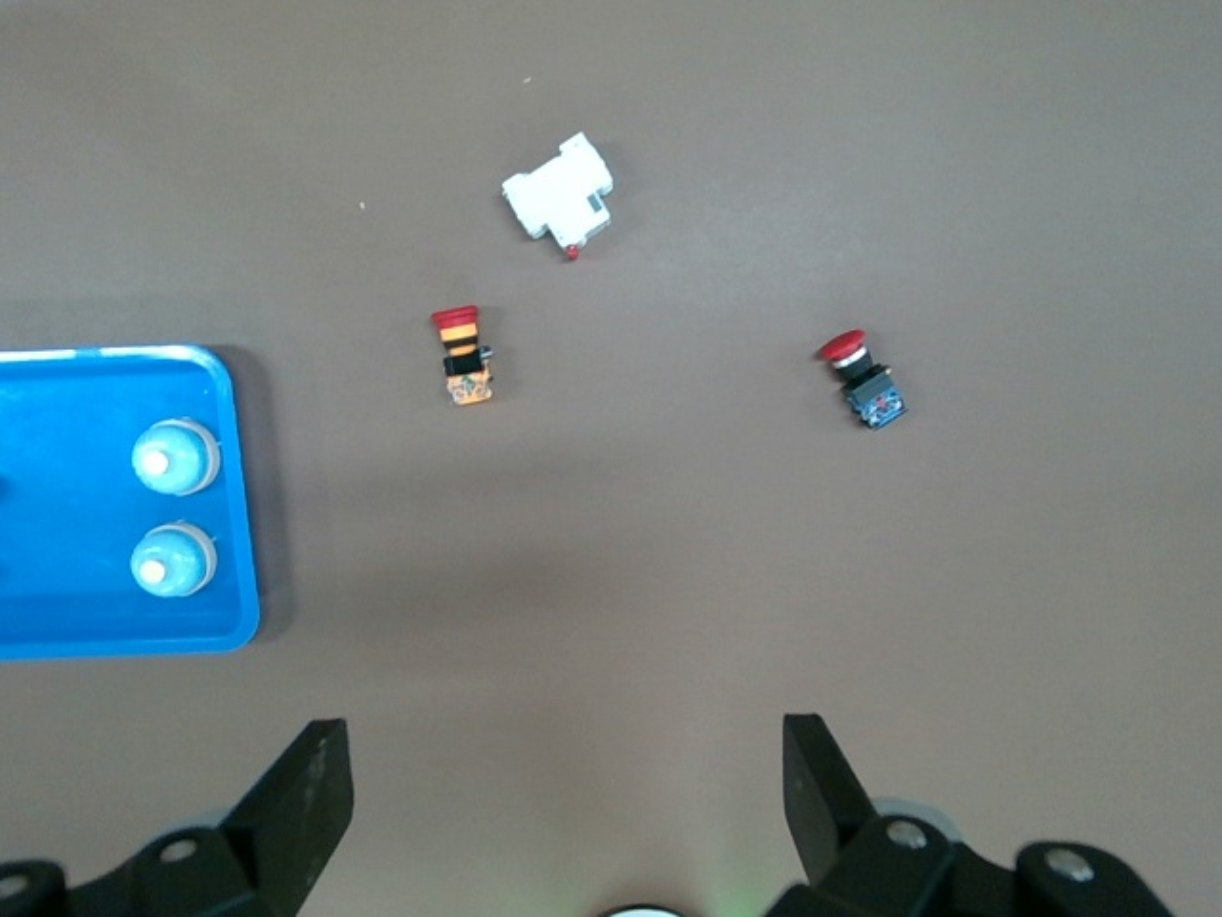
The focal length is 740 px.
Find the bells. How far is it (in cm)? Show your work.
Pixel: (172, 455)
Edges: (176, 419), (176, 495)
Size in the image = 495 - 419 = 76 px
Physical size ≈ 6.3 cm
Distance = focal length × physical size / size in the image = 740 × 6.3 / 76 = 61.3 cm
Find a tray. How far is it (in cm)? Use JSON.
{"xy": [115, 358], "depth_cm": 59.8}
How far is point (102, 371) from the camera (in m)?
0.622
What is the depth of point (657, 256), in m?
0.607
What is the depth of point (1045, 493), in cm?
63.7
